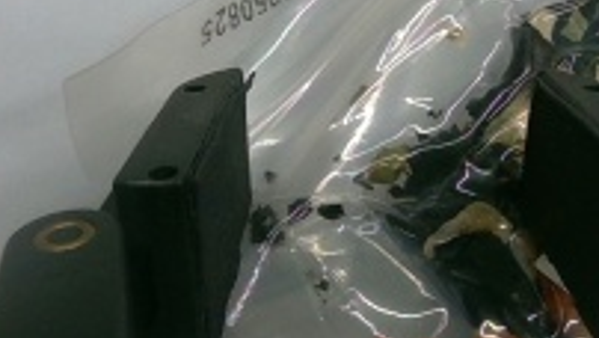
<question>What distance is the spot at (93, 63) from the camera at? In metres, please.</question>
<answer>0.109 m.</answer>
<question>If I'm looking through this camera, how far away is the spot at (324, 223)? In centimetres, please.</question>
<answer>9.5 cm.</answer>
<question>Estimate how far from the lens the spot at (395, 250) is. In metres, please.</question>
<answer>0.095 m.</answer>
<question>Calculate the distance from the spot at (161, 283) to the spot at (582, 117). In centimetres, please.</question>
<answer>5.6 cm.</answer>
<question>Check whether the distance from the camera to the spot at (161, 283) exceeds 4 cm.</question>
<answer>Yes.</answer>
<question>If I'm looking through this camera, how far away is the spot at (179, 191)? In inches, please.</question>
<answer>2.8 in.</answer>
